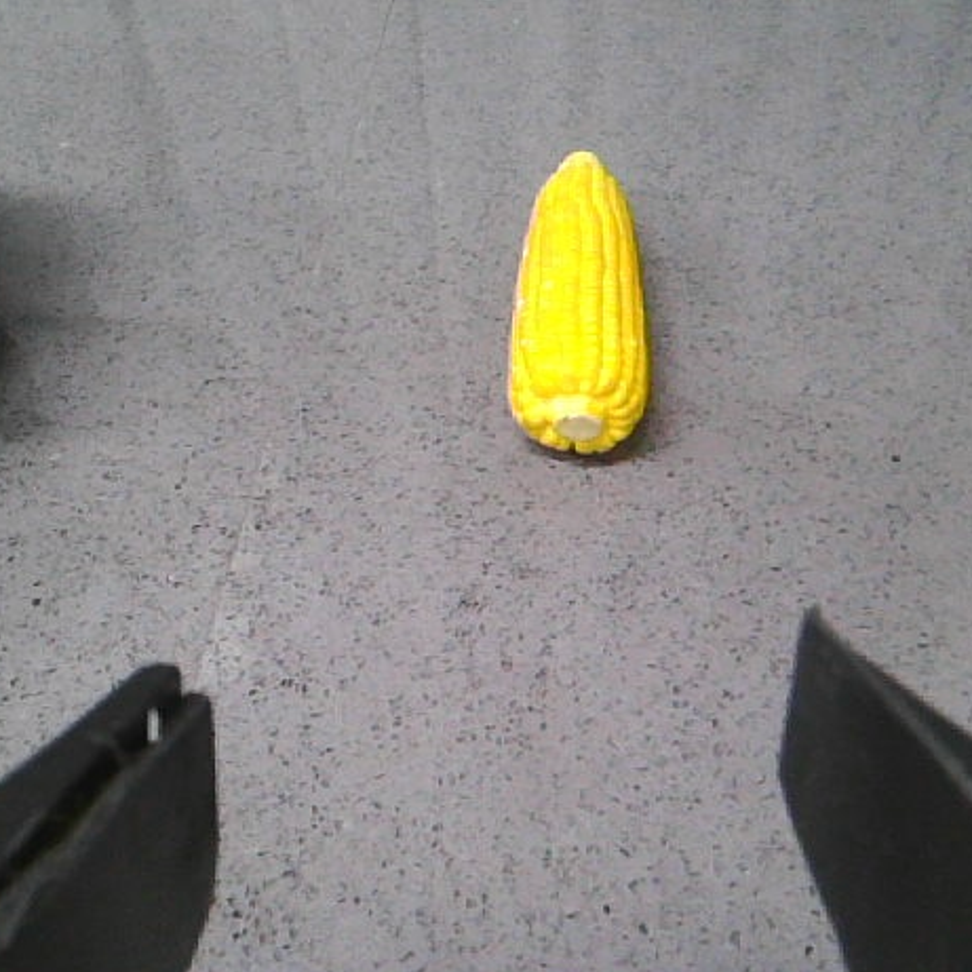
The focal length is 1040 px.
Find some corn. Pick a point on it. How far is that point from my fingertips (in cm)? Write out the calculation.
Where the fingertips would meet: pixel (498, 730), depth ≈ 11.7 cm
Corn: pixel (578, 334), depth ≈ 37.4 cm
Ahead = object depth - fingertip depth = 37.4 - 11.7 = 25.7 cm
Right of the fingertips ≈ 3.5 cm
Down from the fingertips ≈ -7.2 cm
Total distance = √(ahead² + right² + down²) = √(25.7² + 3.5² + (-7.2)²) = 26.9 cm
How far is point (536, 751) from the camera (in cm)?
30.8
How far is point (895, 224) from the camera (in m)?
0.489
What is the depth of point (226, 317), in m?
0.455
